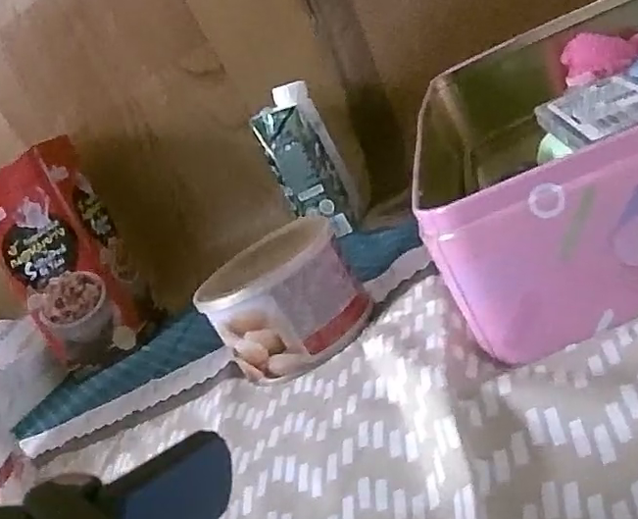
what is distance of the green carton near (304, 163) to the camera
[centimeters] 58.0 cm.
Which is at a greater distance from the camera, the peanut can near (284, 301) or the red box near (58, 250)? The red box.
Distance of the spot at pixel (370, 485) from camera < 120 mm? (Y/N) N.
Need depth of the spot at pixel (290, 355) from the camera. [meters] 0.367 m.
